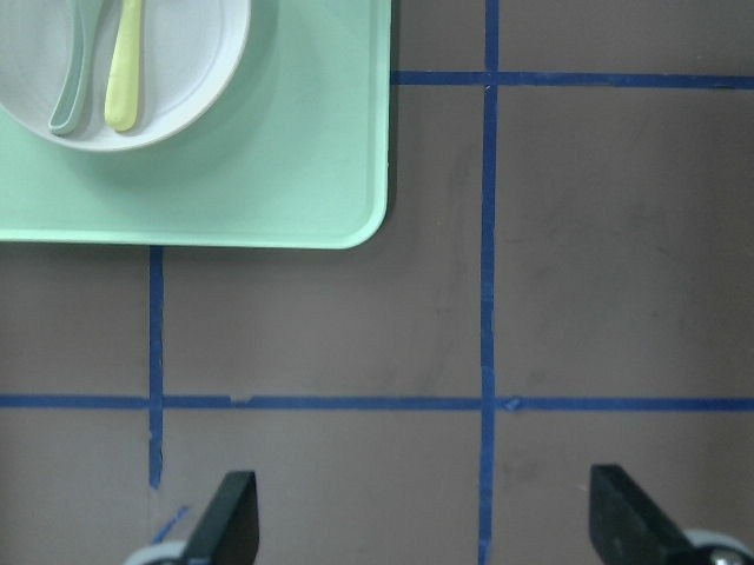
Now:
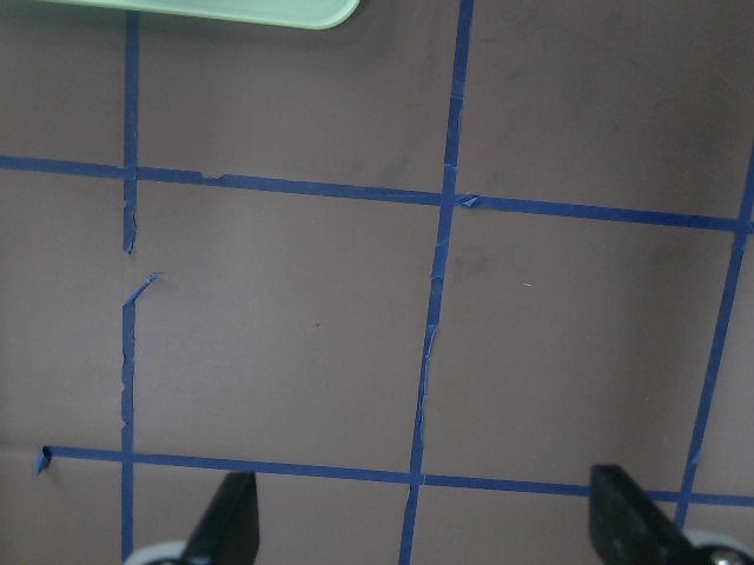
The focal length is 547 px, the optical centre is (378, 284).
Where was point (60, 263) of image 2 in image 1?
[81, 503]
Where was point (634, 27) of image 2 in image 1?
[657, 218]
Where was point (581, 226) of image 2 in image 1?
[631, 419]
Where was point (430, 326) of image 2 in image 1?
[483, 543]
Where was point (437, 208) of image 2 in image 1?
[478, 414]
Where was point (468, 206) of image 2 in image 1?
[510, 409]
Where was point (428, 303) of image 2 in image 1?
[478, 515]
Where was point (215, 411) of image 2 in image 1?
out of view
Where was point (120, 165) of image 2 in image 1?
[145, 395]
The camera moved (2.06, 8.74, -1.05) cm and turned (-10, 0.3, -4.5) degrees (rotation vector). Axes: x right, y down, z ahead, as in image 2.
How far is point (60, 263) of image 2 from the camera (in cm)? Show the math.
Same point in image 1: (81, 503)
Lens distortion: small
Corrected for the turn = (81, 503) rotated by (10, -0.3, 4.5) degrees = (80, 377)
Disparity in y = 377 - 263 = 114 px
Pixels from centre = 377 - 284 = 93 px
Depth = (focal length * move down - pixels from centre * move ahead) / disparity = (547 * 8.74 - 93 * (-1.05)) / 114 = (4780.78 - (-97.65)) / 114 = 4878.43 / 114 = 42.8 cm
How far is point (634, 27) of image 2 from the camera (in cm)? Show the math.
Same point in image 1: (657, 218)
Lens distortion: small
Corrected for the turn = (657, 218) rotated by (10, -0.3, 4.5) degrees = (671, 142)
Disparity in y = 142 - 27 = 115 px
Pixels from centre = 142 - 284 = -142 px
Depth = (focal length * move down - pixels from centre * move ahead) / disparity = (547 * 8.74 - (-142) * (-1.05)) / 115 = (4780.78 - 149.1) / 115 = 4631.68 / 115 = 40.3 cm
